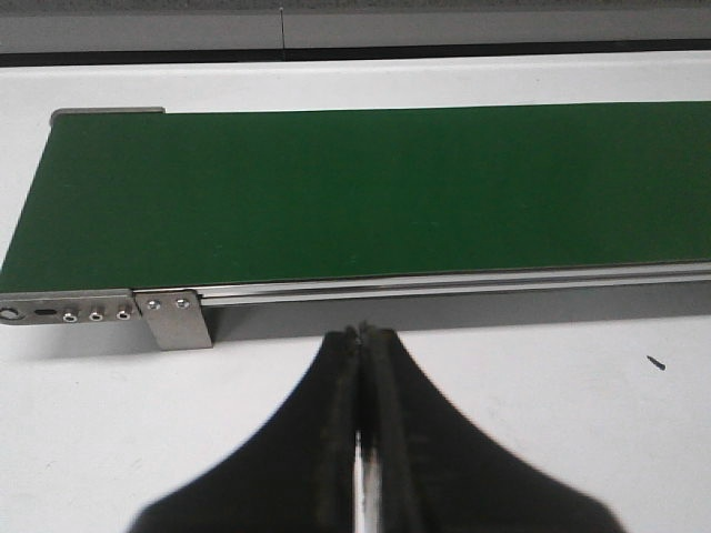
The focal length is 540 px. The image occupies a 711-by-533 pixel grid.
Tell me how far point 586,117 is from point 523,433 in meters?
0.237

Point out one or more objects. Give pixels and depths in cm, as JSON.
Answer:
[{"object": "green conveyor belt", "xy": [367, 189], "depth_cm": 36.1}]

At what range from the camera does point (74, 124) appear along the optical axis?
385 mm

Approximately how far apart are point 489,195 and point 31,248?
283 millimetres

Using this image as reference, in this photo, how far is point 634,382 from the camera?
1.192 feet

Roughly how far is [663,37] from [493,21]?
196 millimetres

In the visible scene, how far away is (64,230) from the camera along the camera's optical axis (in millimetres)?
330

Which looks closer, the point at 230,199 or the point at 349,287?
the point at 349,287

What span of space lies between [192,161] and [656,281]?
1.023 feet

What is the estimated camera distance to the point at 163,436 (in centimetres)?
32.6

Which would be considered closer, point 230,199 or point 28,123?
point 230,199

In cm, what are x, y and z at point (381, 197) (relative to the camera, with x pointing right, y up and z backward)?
(1.7, 2.9, -35.8)

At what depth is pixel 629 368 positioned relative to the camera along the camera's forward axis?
369mm

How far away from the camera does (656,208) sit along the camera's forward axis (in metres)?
0.362

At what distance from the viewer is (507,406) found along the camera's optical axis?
0.348 meters

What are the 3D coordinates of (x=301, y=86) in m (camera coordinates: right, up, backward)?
(-0.054, 0.152, -0.533)

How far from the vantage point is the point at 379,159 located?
0.379m

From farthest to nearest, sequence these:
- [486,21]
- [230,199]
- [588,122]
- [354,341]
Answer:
[486,21]
[588,122]
[230,199]
[354,341]
